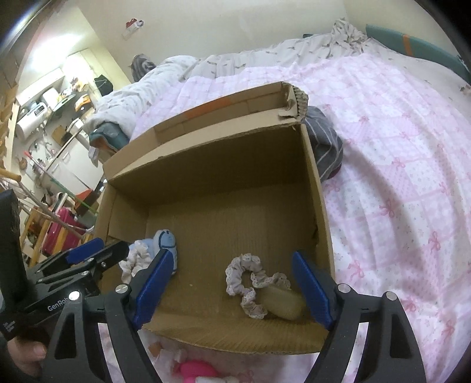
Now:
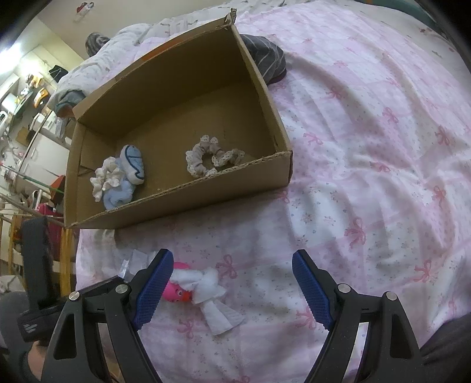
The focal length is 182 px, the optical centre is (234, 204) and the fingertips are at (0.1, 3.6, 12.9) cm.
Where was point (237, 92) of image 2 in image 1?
[288, 196]
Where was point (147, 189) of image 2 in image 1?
[177, 279]
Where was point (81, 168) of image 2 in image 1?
[109, 238]
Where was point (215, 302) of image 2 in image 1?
out of view
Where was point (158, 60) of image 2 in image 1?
[211, 145]
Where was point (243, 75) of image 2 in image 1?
[299, 177]
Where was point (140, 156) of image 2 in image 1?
[174, 244]
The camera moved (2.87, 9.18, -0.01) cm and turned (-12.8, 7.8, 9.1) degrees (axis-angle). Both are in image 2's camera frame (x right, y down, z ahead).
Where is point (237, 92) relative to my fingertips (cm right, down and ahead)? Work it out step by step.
Match in image 1: (288, 196)
Lens distortion: too large to triangulate
Depth ~ 22.7 cm
Right of the camera ~ 0.4 cm
Down from the camera ~ -16.2 cm
From the fingertips = (right, down, depth) - fingertips = (0.4, -16.2, 22.7) - (0.1, 3.6, 12.9) = (0.3, -19.8, 9.8) cm
Would closing now pinch that exact spot? no
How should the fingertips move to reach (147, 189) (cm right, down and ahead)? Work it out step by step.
Match in image 1: (177, 279)
Lens distortion: too large to triangulate
Depth ~ 24.5 cm
Right of the camera ~ -12.8 cm
Down from the camera ~ -2.1 cm
From the fingertips = (right, down, depth) - fingertips = (-12.8, -2.1, 24.5) - (0.1, 3.6, 12.9) = (-12.9, -5.7, 11.6) cm
Would closing now pinch that exact spot? no
